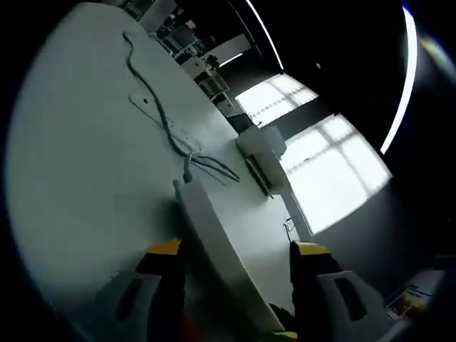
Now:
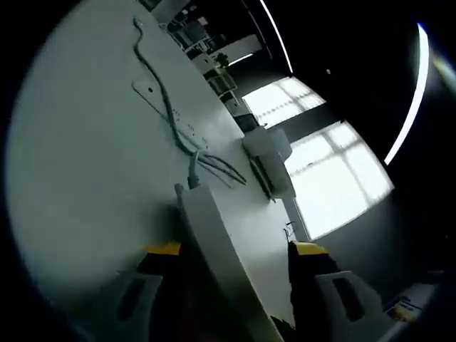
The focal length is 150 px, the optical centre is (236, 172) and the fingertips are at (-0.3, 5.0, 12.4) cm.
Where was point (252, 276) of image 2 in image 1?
[253, 276]
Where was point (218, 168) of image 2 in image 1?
[212, 167]
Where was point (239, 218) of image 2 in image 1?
[236, 216]
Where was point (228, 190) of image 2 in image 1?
[223, 188]
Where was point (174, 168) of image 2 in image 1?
[171, 168]
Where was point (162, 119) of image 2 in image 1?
[158, 127]
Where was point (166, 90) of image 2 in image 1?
[159, 100]
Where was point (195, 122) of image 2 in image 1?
[188, 127]
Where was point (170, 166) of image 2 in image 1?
[167, 166]
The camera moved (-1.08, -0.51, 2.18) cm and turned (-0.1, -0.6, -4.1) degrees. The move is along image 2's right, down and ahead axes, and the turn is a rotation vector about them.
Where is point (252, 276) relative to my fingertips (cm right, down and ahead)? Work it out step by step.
Same point in image 1: (253, 276)
Lens distortion: too large to triangulate
Depth by eye ≈ 21.6 cm
Right of the camera ≈ 2.8 cm
Down from the camera ≈ 18.3 cm
From the fingertips = (right, down, depth) - fingertips = (2.8, 18.3, 21.6) - (-0.3, 5.0, 12.4) = (3.1, 13.3, 9.2) cm
Between the fingers? no
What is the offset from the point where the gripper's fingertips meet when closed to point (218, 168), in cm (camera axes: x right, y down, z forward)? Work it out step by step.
Same point in image 1: (212, 167)
Lens distortion: small
With the camera's turn undone = (212, 167) rotated by (0.1, 0.6, 4.1) degrees = (214, 165)
Shift in x = 214 - 218 = -4 px, too small to triangulate
Depth by eye ≈ 27.2 cm
Right of the camera = (x - centre x) * depth / focal length = (218 - 236) * 27.2 / 150 = -3.3 cm
Down from the camera = (y - centre y) * depth / focal length = (168 - 172) * 27.2 / 150 = -0.7 cm
From the fingertips = (right, down, depth) - fingertips = (-3.3, -0.7, 27.2) - (-0.3, 5.0, 12.4) = (-3.0, -5.7, 14.8) cm
Between the fingers? no
